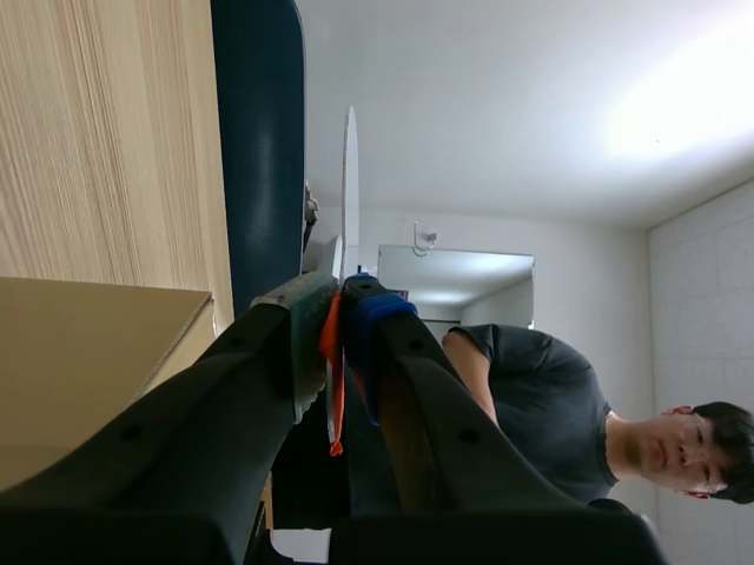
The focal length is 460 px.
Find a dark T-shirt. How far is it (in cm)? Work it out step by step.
Position in the image: (550, 406)
Edge pixels: (510, 326), (596, 498)
Size in pixels = √((596 − 510)² + (498 − 326)²) = 192 px
Real size ≈ 39.5 cm
Depth = focal length × real size ÷ size in pixels = 460 × 39.5 ÷ 192 = 94.6 cm
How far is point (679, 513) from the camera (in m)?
2.163
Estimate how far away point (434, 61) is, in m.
1.386
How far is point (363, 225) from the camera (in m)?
2.586
